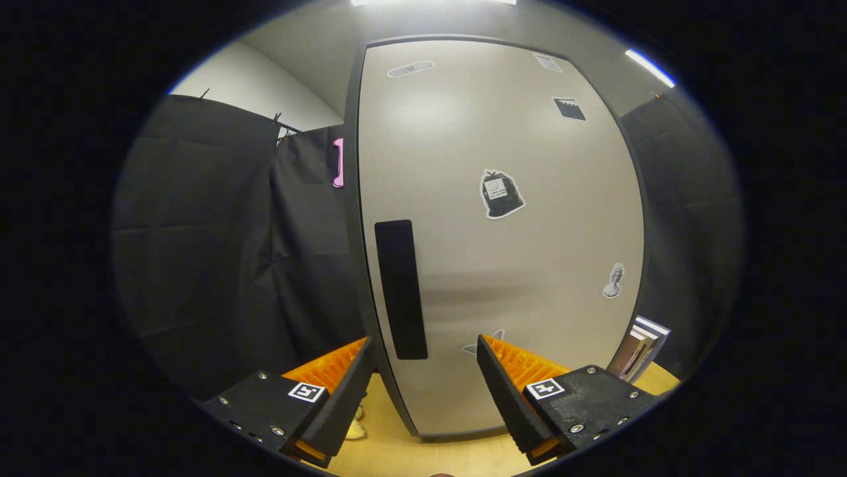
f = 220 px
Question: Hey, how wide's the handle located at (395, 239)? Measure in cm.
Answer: roughly 3.3 cm

